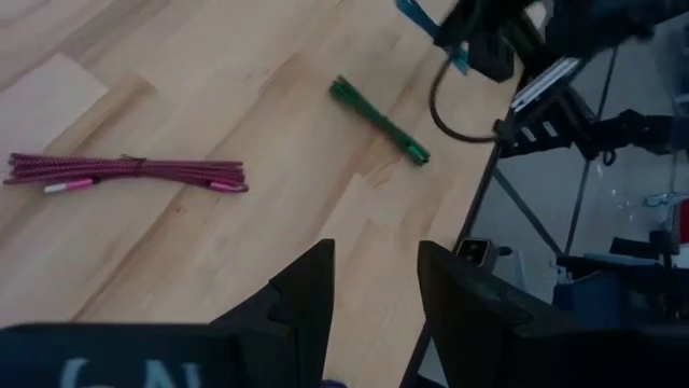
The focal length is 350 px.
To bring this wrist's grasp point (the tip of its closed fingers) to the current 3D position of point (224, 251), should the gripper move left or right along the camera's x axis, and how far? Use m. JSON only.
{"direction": "left", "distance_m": 0.124}

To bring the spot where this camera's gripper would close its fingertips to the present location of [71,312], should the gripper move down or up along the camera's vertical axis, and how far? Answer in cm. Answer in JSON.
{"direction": "down", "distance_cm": 6.7}

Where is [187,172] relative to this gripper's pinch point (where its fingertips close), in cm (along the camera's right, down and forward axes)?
(-15.1, -4.0, 19.8)

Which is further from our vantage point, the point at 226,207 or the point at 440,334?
the point at 226,207

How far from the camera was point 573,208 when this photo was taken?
99.82 inches

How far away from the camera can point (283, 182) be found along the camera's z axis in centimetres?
36.6

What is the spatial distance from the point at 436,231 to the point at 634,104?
4063 mm

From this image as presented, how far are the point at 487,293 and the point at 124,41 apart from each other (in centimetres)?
35.1

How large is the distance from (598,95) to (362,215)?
3.422 m

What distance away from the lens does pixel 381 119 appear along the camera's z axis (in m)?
0.435

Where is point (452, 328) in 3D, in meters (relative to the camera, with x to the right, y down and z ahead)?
(0.024, 0.030, 0.079)

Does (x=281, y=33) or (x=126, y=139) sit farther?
(x=281, y=33)

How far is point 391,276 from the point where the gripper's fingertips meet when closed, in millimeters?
337

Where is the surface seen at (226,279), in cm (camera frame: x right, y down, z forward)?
(-11.2, 7.7, 32.3)

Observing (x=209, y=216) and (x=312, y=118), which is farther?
(x=312, y=118)

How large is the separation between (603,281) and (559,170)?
137.7 centimetres

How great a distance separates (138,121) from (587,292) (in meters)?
1.580

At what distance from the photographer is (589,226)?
2653 mm

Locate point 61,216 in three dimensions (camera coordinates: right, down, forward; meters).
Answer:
(-0.215, 0.014, 0.260)

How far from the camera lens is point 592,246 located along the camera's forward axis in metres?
2.655

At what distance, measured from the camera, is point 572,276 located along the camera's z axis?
1421 mm

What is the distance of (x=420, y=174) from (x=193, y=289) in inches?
12.45

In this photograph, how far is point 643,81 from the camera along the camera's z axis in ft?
11.754

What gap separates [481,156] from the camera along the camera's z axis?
22.33 inches

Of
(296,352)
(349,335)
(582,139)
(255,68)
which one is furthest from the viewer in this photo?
(582,139)

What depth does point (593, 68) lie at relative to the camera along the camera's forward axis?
9.681ft

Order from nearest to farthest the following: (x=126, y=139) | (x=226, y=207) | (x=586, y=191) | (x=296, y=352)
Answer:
(x=296, y=352) < (x=126, y=139) < (x=226, y=207) < (x=586, y=191)
